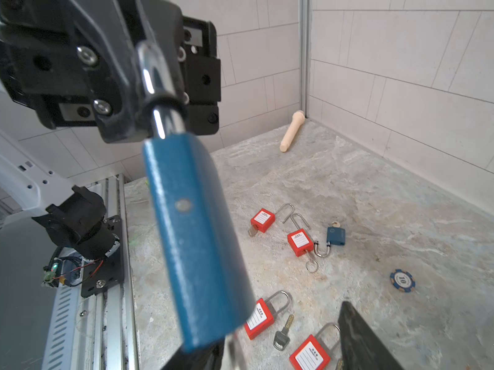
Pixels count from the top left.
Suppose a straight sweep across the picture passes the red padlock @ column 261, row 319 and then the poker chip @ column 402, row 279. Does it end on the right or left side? right
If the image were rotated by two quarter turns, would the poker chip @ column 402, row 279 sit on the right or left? left
